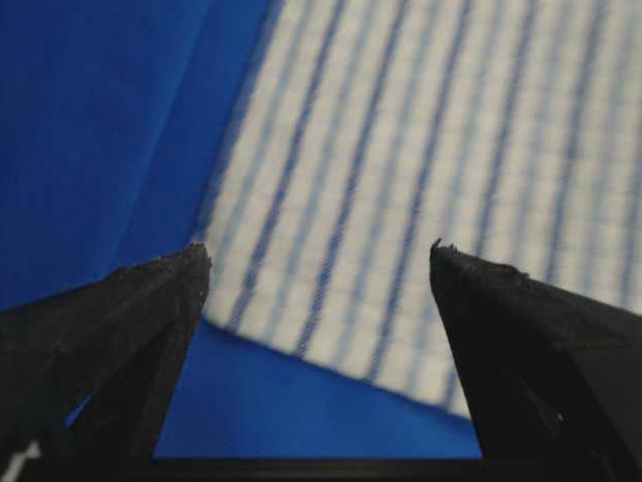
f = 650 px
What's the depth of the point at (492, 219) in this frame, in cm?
27
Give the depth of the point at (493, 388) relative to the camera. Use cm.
13
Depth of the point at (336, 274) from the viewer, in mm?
271
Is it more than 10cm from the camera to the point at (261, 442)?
yes
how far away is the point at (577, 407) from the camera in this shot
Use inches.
3
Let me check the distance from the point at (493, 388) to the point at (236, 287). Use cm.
16
